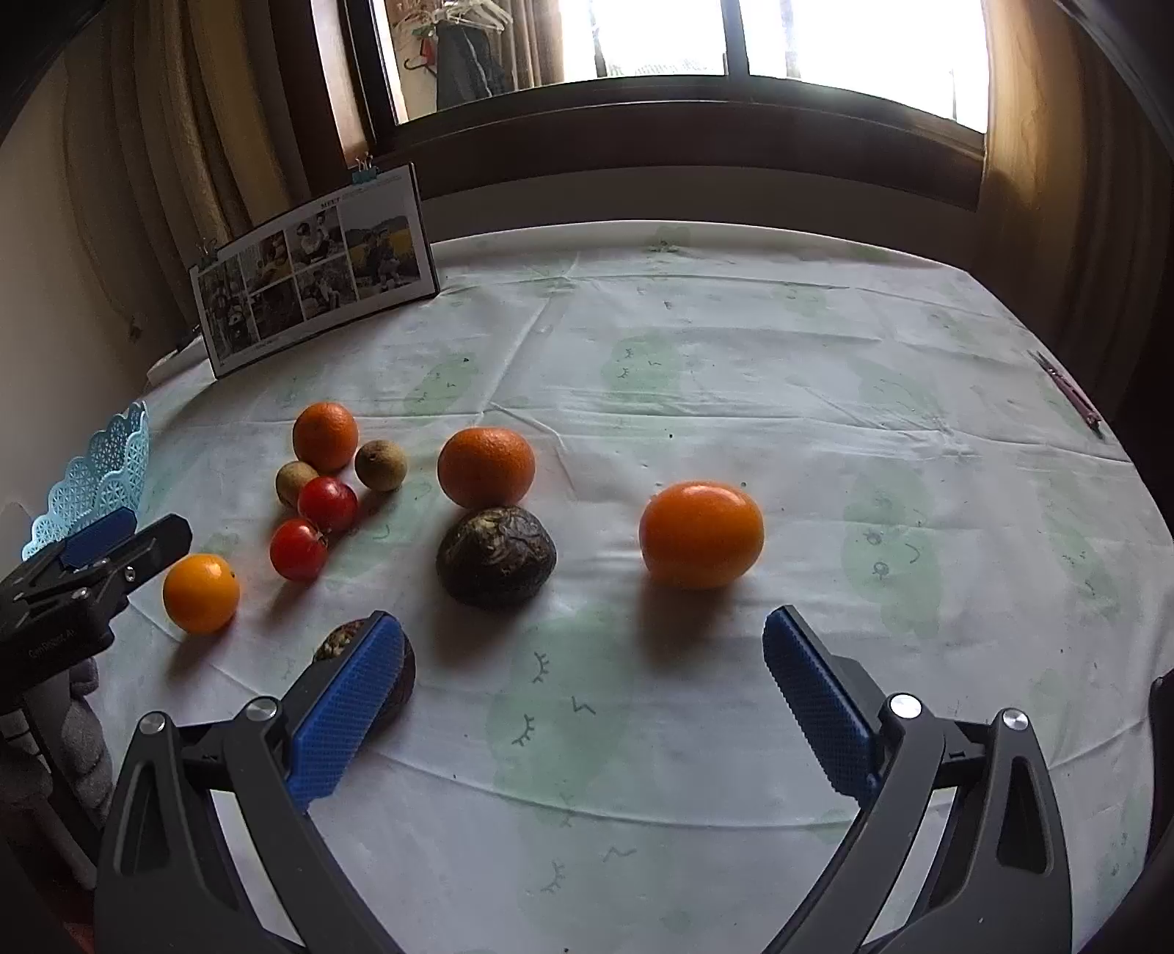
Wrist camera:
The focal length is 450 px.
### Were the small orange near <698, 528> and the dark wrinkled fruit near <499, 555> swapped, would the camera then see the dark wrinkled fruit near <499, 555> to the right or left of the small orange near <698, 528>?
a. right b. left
a. right

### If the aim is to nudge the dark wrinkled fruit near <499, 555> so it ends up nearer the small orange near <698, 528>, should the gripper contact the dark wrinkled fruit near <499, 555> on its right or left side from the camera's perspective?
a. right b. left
b. left

